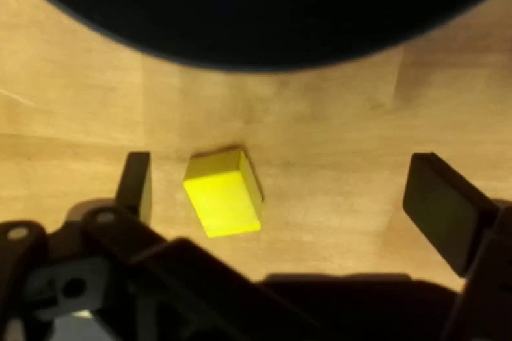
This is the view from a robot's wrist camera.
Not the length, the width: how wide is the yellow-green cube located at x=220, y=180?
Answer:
around 3.3 cm
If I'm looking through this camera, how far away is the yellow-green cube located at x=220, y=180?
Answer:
around 21.6 cm
